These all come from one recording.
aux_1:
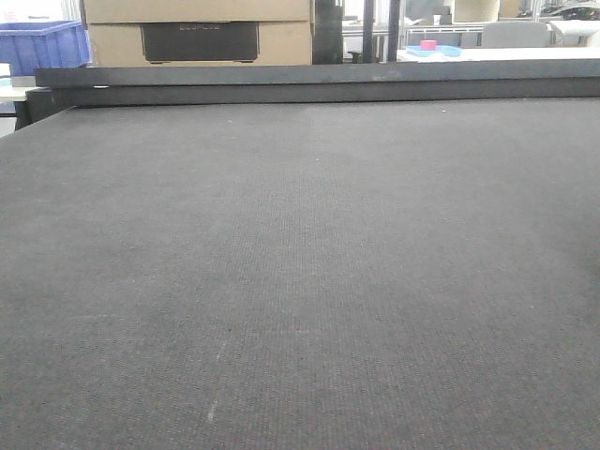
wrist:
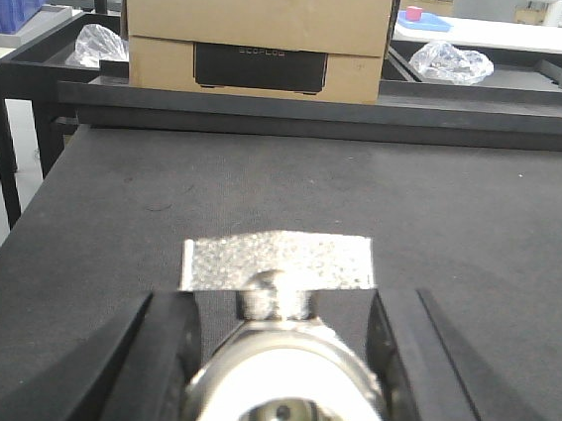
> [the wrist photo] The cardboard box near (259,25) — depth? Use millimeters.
817 millimeters
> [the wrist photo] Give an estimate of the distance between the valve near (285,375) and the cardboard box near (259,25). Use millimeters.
808 millimeters
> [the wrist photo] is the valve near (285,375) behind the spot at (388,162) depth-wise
No
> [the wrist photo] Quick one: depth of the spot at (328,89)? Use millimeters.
890 millimeters
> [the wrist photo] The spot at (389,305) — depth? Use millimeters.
99 millimeters
